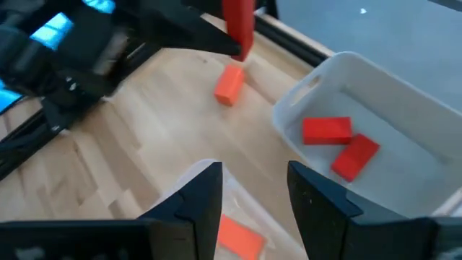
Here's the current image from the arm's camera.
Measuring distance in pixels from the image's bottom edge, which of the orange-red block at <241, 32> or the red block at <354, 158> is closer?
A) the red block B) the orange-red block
A
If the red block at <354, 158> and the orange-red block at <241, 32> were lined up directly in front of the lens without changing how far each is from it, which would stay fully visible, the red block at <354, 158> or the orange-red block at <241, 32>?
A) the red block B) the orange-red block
B
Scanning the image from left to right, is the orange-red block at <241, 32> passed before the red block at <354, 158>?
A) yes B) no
A
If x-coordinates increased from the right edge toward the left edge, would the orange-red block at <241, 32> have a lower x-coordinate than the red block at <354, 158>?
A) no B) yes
A
